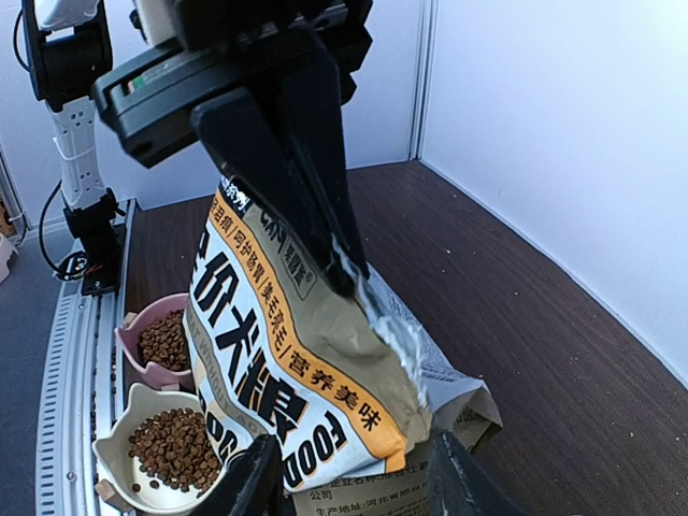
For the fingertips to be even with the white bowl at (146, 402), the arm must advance 15.8 cm.
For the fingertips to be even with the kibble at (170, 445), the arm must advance 12.2 cm.
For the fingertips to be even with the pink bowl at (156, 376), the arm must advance 18.7 cm.
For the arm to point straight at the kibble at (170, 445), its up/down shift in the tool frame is 18.6 cm down.
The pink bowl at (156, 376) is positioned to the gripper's left.
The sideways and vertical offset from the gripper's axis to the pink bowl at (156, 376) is 20.2 cm to the left and 15.9 cm down.
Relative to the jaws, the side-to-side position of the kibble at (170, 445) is 16.8 cm to the left.
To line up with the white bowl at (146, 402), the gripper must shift left.
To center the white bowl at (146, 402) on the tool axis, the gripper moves 20.4 cm to the left and 17.0 cm down.
